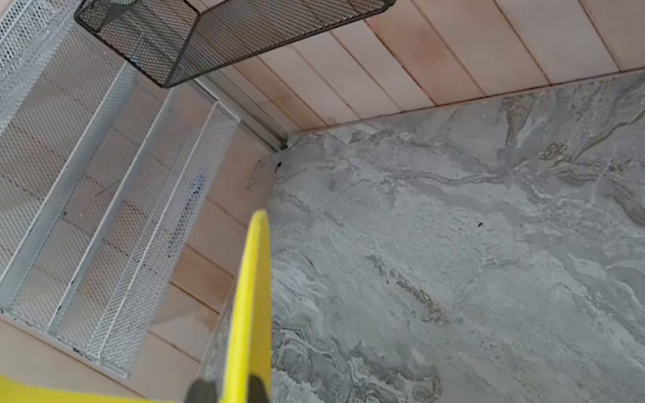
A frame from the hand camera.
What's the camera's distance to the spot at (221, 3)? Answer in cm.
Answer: Around 60.9 centimeters.
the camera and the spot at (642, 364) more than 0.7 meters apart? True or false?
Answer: False
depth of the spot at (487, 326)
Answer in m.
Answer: Looks like 0.529 meters.
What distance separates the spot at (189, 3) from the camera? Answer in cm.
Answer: Looks like 63.0 centimeters.
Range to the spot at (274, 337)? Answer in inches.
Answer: It's about 27.0 inches away.
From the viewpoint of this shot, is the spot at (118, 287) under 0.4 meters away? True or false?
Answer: False
